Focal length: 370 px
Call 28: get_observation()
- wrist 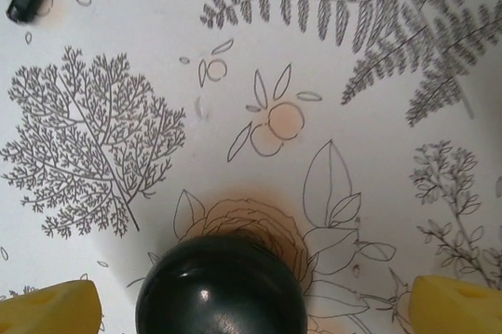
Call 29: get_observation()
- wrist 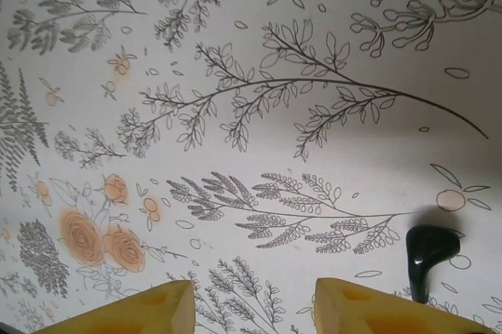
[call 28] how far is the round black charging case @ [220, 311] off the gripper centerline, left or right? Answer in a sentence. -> I need to move sideways to line up with the round black charging case @ [220, 311], and the move is 0.9 cm left.
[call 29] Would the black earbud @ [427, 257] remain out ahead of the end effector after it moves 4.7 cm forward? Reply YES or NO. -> NO.
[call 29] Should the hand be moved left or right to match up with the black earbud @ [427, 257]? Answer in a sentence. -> Relative to the gripper, the black earbud @ [427, 257] is on the right.
